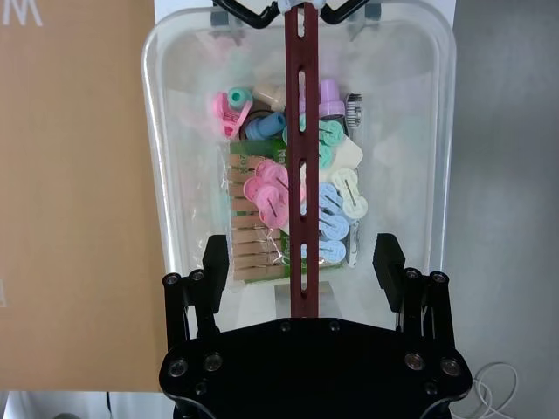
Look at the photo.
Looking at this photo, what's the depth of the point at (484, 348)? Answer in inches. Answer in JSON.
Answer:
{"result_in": 44.3}
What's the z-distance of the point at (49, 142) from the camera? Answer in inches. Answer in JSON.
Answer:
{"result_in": 16.1}
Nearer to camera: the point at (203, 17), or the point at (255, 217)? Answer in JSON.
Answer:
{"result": "point at (203, 17)"}
